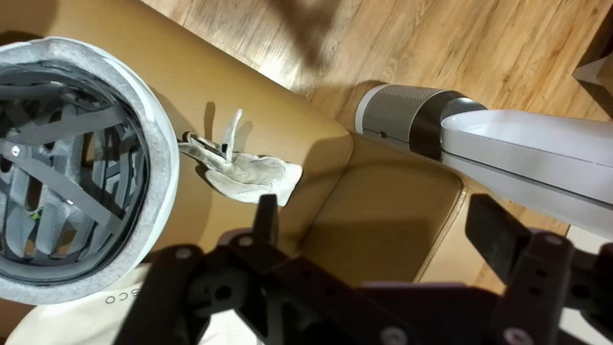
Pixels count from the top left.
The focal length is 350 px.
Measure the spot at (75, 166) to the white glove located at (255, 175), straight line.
22.8 cm
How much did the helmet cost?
The photo can't show what the helmet cost.
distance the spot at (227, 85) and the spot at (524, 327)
50.0 cm
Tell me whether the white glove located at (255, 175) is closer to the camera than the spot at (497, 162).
yes
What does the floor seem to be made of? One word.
Wood
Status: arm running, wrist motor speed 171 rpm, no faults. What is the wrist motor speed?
171 rpm
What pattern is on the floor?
Wood grain in planks
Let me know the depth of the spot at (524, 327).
7.1 cm
